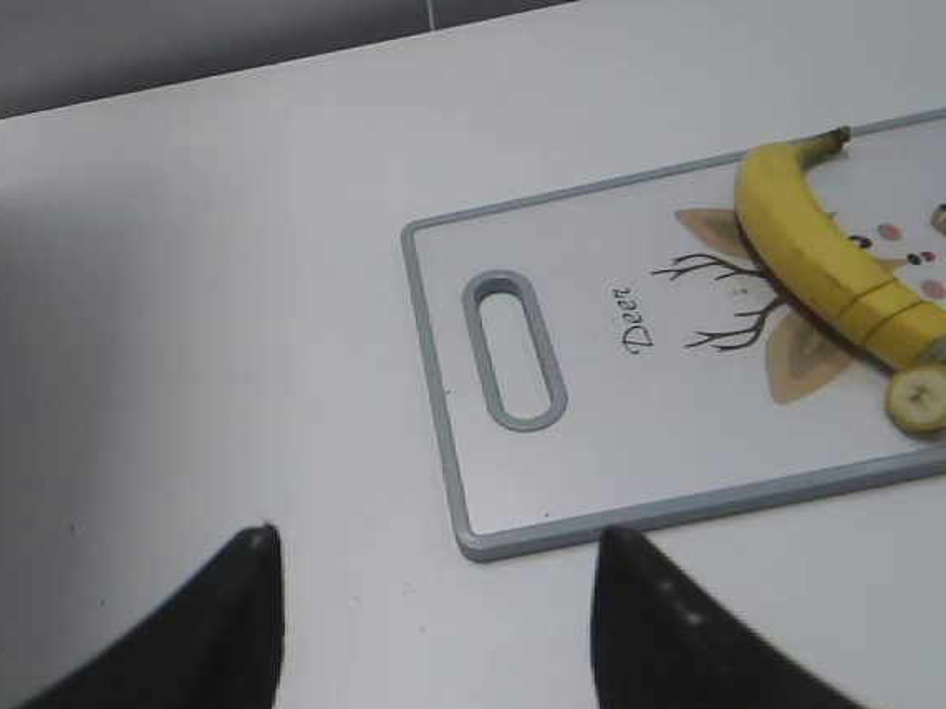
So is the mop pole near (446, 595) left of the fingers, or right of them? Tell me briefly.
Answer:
This photo doesn't show any mop pole.
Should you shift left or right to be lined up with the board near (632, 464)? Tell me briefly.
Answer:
To line up with the board near (632, 464), the gripper must shift right.
